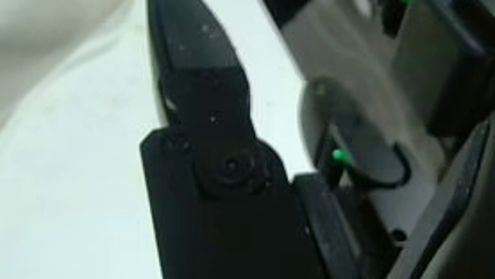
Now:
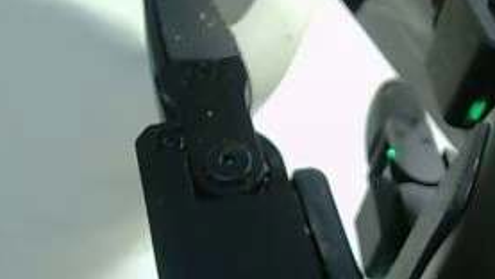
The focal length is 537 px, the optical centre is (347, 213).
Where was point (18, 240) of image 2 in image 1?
out of view
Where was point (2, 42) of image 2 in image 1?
out of view
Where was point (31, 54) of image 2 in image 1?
out of view
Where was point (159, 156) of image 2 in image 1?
on the gripper
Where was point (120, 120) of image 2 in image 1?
out of view
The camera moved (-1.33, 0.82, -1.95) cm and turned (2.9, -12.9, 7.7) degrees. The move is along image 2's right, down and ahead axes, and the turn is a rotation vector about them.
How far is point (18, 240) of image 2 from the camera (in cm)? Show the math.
Match in image 1: out of view, so can't triangulate
Depth ≈ 16.7 cm
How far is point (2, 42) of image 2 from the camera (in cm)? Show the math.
Match in image 1: out of view, so can't triangulate
Depth ≈ 11.4 cm
